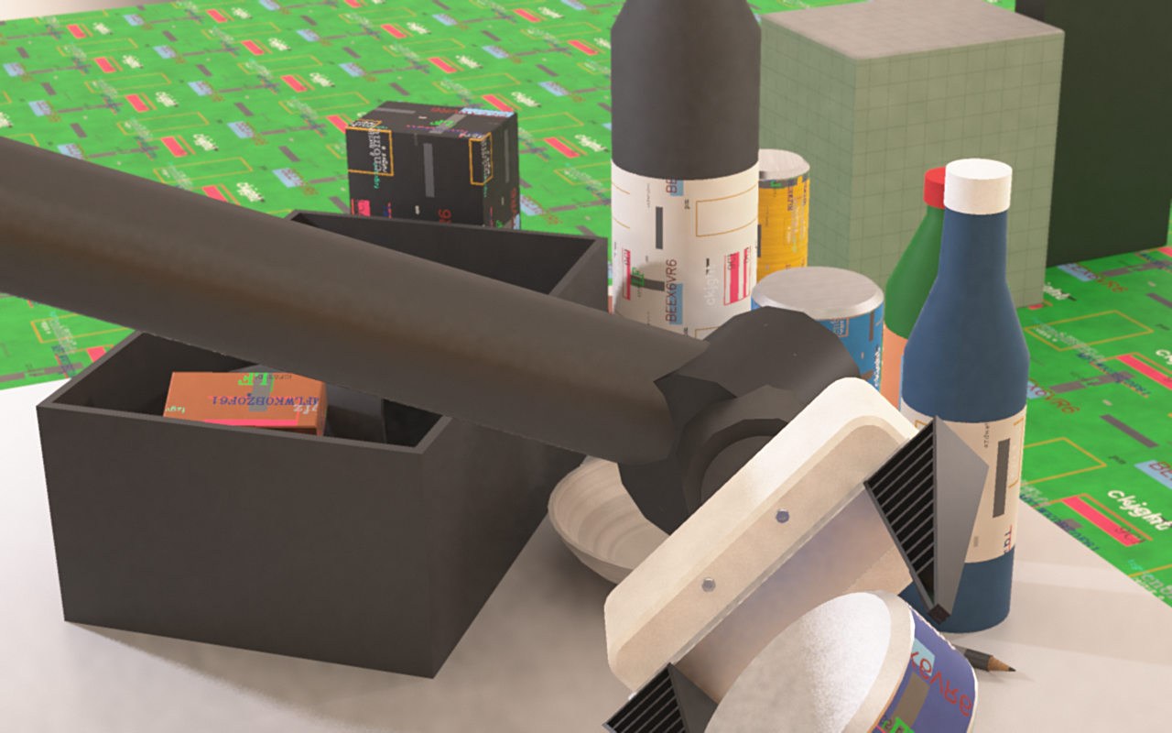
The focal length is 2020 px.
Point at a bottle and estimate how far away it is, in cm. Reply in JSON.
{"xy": [974, 380], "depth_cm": 94.7}
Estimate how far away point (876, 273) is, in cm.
321.8
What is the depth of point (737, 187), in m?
1.182
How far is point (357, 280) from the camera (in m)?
0.766
